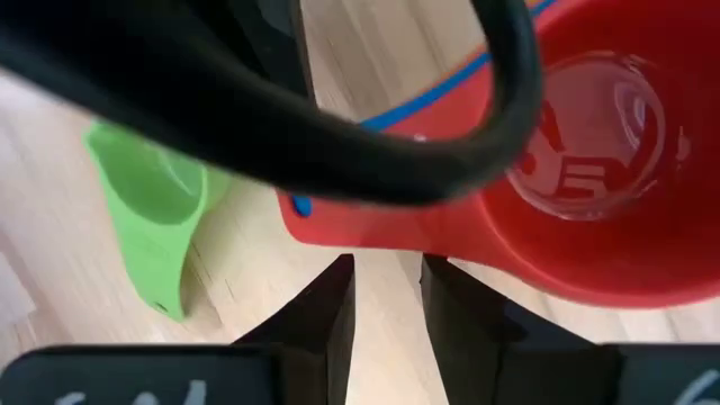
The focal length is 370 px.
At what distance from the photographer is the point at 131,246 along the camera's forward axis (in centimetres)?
17.6

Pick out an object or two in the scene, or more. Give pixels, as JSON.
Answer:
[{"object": "red handle", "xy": [336, 219]}]

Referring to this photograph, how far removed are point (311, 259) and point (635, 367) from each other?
15.2 cm

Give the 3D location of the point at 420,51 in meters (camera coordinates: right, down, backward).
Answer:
(0.025, -0.060, -0.143)

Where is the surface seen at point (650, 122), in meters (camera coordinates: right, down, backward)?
(0.098, -0.028, -0.120)

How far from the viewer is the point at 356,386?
189mm

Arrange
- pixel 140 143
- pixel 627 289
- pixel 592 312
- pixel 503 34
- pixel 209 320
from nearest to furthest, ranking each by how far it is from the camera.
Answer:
pixel 503 34 < pixel 627 289 < pixel 592 312 < pixel 140 143 < pixel 209 320

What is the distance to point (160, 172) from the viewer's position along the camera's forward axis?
17.6 centimetres

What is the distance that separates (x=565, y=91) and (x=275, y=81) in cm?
9.9

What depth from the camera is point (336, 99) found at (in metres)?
0.156

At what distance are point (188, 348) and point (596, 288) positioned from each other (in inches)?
3.66

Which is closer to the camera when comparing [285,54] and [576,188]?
[285,54]

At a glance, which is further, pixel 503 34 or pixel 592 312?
pixel 592 312

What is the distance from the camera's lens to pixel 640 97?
12.0 cm

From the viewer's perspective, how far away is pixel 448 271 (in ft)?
0.297

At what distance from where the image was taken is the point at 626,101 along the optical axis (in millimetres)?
122

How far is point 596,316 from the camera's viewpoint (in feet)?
0.484

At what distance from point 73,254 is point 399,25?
23.5 centimetres
